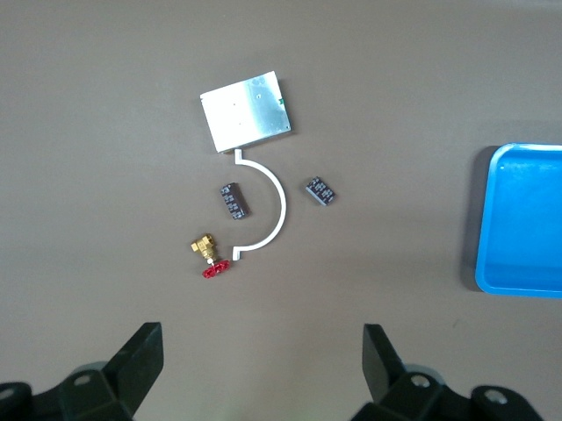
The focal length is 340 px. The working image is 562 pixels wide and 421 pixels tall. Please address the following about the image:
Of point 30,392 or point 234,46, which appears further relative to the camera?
point 234,46

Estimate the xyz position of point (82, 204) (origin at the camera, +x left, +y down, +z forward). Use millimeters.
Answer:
(378, -18, 633)

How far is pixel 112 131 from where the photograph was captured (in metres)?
0.612

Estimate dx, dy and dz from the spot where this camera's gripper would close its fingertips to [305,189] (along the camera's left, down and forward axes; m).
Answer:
(-0.049, -0.108, 0.450)

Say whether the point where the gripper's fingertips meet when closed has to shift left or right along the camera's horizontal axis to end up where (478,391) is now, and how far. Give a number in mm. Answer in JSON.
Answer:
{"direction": "right", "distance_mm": 68}

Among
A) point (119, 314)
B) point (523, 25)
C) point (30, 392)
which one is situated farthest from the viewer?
point (119, 314)

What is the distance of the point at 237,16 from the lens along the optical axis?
0.578m

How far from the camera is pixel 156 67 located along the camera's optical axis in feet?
1.950

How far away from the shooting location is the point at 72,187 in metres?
0.629

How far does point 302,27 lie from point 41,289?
69.2 centimetres

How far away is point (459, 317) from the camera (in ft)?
2.086

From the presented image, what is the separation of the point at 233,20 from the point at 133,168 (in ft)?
1.031

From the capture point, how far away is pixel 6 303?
0.665 metres

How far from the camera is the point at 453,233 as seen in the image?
2.017 feet

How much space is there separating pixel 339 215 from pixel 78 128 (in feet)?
1.639

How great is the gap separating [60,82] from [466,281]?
2.697 ft

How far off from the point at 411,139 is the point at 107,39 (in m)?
0.561

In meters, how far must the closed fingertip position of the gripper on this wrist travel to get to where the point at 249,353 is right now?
0.542

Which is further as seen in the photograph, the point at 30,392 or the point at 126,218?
the point at 126,218

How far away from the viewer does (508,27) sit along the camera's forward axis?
1.849 ft

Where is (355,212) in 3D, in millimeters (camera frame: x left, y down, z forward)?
(-129, -3, 616)

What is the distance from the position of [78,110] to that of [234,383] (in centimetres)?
59.3

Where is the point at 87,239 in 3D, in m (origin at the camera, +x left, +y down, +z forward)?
(0.373, 0.047, 0.642)

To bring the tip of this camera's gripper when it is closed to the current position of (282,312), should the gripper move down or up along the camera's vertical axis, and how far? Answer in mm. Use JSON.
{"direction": "down", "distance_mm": 125}

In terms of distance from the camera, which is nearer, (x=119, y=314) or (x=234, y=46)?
(x=234, y=46)

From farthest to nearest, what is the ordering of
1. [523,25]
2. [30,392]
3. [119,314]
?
[119,314] → [523,25] → [30,392]

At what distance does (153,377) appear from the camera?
140 millimetres
